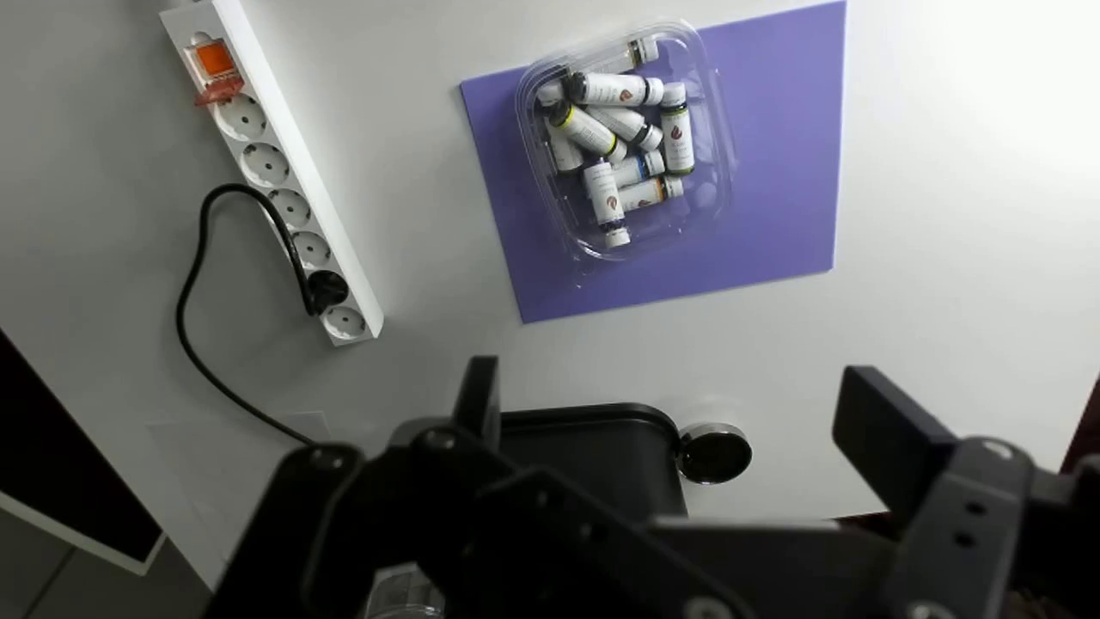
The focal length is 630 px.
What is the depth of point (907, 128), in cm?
57.5
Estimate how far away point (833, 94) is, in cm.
55.5
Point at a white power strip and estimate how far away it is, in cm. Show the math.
Position in the image: (253, 119)
Edge pixels: (250, 184), (308, 154)
Span in pixels = √((308 - 250)² + (184 - 154)²) = 65 px
True span ≈ 5.6 cm
Distance from the camera = focal length × true span / span in pixels = 630 × 5.6 / 65 = 54.3 cm
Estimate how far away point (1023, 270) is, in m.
0.662
